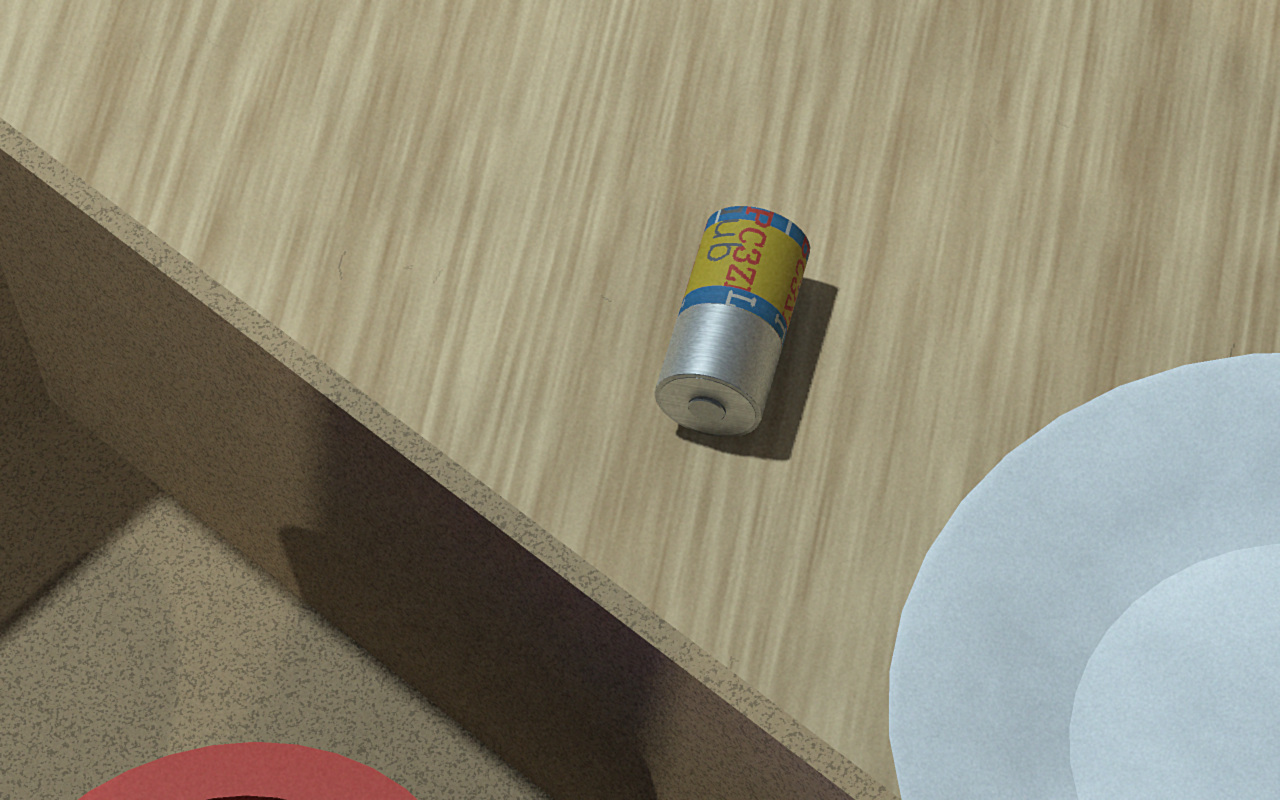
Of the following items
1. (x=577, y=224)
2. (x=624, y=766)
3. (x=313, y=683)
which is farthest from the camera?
(x=577, y=224)

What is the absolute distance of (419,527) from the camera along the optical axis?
90.6 cm

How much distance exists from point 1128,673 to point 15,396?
27.3 cm

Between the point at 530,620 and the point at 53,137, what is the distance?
258 millimetres

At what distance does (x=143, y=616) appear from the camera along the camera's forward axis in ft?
3.294

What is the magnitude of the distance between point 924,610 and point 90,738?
194 mm

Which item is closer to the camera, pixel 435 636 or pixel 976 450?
pixel 435 636

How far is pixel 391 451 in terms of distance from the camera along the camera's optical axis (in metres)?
0.885

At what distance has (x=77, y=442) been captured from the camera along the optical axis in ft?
3.389

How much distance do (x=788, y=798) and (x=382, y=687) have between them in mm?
160

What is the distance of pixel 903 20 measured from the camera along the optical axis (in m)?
1.087

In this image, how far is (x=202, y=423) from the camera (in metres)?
0.966

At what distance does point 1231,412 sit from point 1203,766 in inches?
3.40

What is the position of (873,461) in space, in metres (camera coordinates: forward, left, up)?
(1.014, -0.055, -0.015)

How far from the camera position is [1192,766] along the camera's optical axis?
3.140 ft

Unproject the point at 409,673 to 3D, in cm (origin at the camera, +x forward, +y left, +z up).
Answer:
(98.2, 5.3, -6.2)

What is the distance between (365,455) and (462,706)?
9.3cm

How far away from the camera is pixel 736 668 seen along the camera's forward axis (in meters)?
0.986

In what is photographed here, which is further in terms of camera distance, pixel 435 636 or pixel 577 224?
pixel 577 224

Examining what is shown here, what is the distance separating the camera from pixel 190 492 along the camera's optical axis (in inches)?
39.74

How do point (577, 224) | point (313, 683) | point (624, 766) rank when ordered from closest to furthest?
point (624, 766) < point (313, 683) < point (577, 224)

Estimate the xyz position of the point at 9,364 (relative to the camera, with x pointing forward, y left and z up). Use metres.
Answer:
(1.019, 0.150, 0.008)
